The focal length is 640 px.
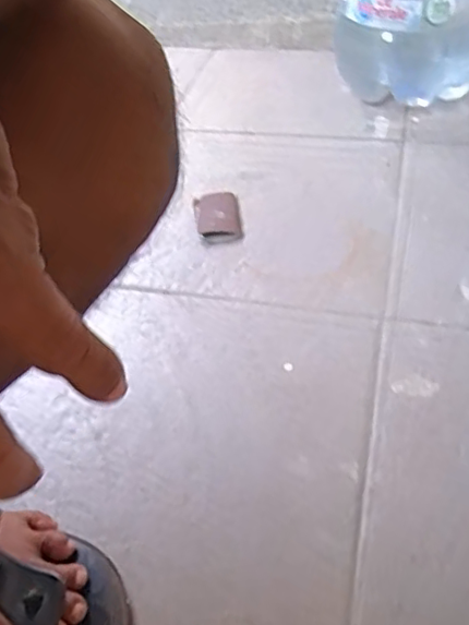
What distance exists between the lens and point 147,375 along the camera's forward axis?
2.185 feet

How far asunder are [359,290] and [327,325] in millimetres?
64

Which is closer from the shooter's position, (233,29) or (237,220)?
(237,220)

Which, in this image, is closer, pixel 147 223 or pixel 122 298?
pixel 147 223

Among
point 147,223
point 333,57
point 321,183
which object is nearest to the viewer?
point 147,223

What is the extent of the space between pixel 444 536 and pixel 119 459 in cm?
28.7

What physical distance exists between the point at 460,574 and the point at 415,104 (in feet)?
2.521

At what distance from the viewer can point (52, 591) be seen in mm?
474

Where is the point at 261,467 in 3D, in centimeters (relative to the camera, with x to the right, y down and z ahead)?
(2.4, 13.7, 57.9)

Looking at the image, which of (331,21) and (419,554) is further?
(331,21)

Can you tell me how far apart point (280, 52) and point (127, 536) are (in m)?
0.971

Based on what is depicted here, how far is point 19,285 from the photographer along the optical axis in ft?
0.494

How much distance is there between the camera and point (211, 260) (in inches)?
31.10

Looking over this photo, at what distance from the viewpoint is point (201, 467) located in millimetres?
585

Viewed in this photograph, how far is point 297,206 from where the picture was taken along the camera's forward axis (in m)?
0.864

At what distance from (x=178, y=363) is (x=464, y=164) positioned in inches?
21.52

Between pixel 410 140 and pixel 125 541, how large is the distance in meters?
0.735

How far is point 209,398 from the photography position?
2.092 feet

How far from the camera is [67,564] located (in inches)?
19.94

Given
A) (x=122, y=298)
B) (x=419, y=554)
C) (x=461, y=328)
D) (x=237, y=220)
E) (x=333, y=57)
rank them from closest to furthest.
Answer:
(x=419, y=554)
(x=461, y=328)
(x=122, y=298)
(x=237, y=220)
(x=333, y=57)

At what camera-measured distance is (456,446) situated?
589 millimetres

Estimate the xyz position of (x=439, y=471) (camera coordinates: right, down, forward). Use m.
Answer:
(0.179, 0.139, 0.574)

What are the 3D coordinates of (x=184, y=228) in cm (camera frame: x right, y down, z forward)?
(-6.4, -10.9, 82.6)
